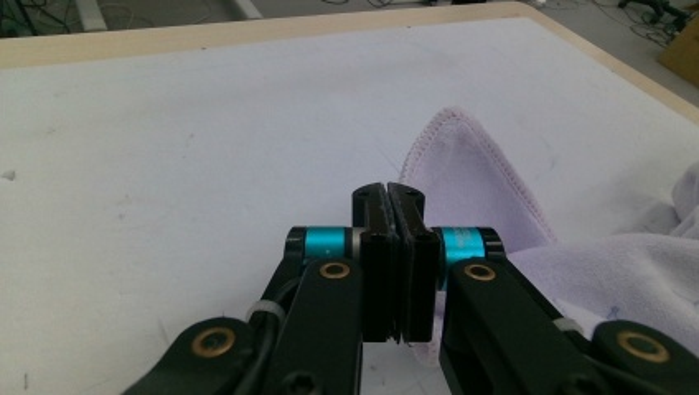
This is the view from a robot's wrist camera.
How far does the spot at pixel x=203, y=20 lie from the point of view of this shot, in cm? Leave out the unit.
152.8
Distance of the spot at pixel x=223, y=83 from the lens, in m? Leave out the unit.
0.246
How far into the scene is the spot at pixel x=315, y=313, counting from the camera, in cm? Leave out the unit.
5.9
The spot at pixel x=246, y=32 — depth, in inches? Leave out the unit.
12.5
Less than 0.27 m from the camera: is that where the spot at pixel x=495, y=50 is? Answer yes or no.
No.
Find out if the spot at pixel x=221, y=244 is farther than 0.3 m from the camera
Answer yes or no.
No.
